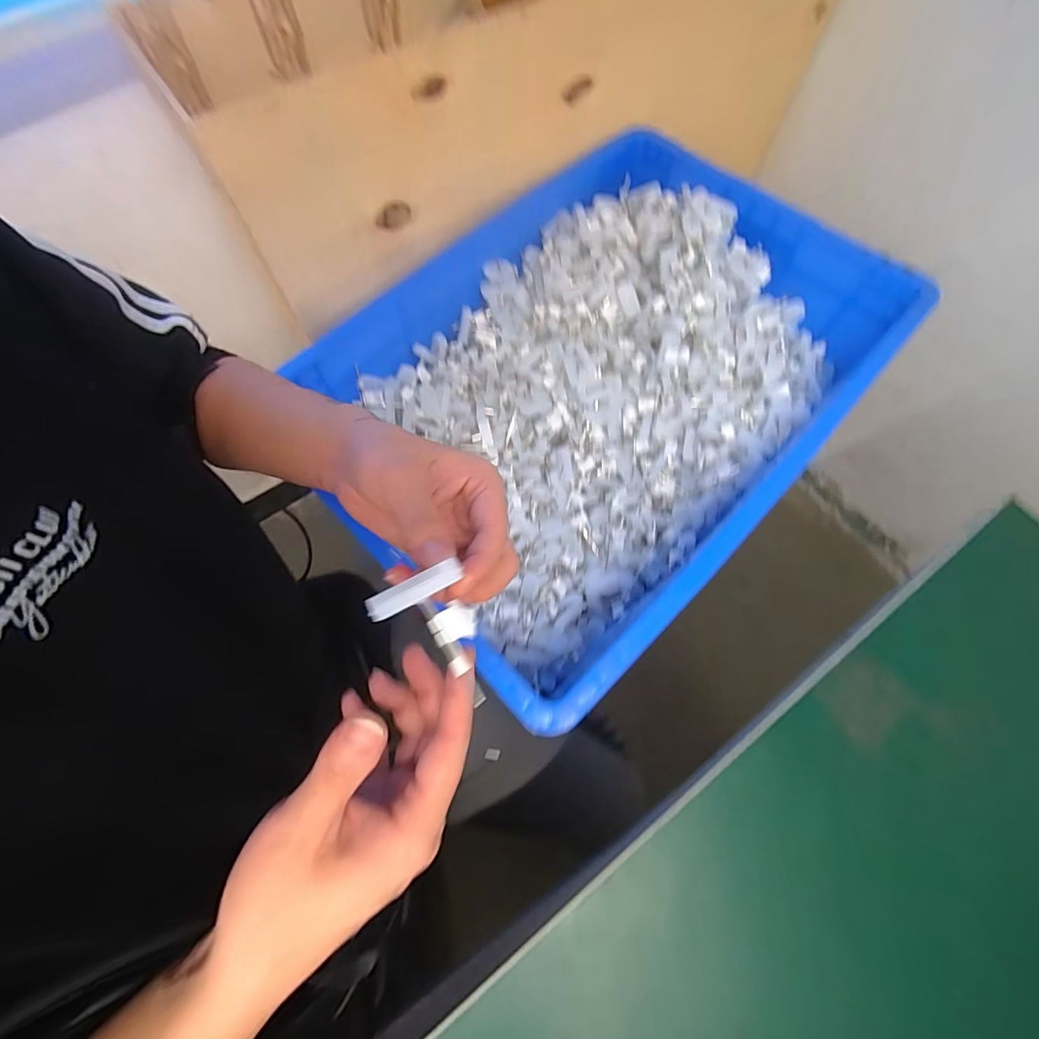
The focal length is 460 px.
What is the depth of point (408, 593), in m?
0.20
